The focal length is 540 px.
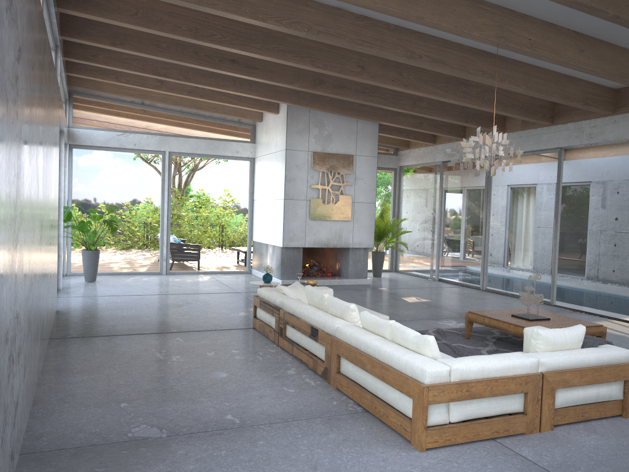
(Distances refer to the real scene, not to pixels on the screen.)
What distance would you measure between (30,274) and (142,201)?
8268 millimetres

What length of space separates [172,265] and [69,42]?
513 cm

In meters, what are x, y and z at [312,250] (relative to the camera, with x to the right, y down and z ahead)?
(-0.04, 0.35, 13.24)

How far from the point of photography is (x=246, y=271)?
12.6 metres

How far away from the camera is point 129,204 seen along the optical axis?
457 inches

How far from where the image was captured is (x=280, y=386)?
15.1 ft

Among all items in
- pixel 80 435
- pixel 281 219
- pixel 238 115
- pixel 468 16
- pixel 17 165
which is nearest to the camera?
pixel 17 165

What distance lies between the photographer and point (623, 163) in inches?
506

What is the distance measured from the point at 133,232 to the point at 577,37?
29.6 feet

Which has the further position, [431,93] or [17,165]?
[431,93]

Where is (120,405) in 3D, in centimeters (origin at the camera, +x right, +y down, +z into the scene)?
(-144, 126, 404)

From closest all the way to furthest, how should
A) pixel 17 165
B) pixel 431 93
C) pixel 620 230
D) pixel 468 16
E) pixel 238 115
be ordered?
pixel 17 165 → pixel 468 16 → pixel 431 93 → pixel 238 115 → pixel 620 230

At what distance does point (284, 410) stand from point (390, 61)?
227 inches

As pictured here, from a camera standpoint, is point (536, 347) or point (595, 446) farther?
point (536, 347)

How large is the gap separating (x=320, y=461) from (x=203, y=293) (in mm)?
6542

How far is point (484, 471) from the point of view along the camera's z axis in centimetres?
320

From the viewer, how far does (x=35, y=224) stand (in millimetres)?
3997

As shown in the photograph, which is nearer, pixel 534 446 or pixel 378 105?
pixel 534 446

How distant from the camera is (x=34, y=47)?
3681 mm

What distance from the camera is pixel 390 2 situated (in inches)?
211

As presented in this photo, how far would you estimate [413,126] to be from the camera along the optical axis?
1102 cm

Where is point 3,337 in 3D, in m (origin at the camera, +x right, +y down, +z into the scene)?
(-1.42, 0.46, 2.48)

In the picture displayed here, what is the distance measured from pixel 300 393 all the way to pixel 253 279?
7.29 m
